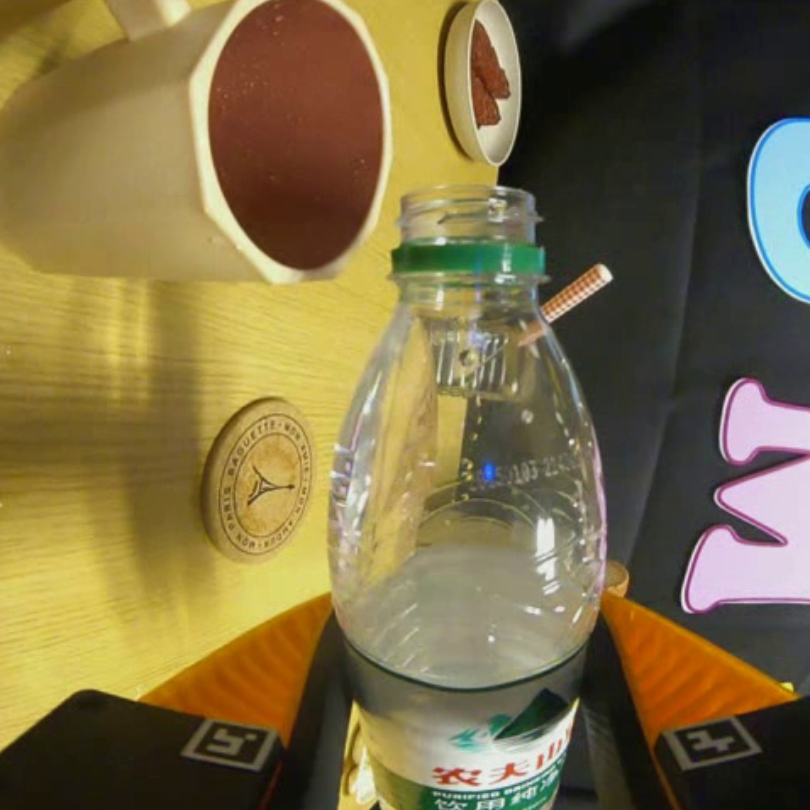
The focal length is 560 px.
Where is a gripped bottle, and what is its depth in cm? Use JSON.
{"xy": [468, 480], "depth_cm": 9.6}
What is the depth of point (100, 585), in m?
0.15
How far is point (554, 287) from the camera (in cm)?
69.3
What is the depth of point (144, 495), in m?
0.18
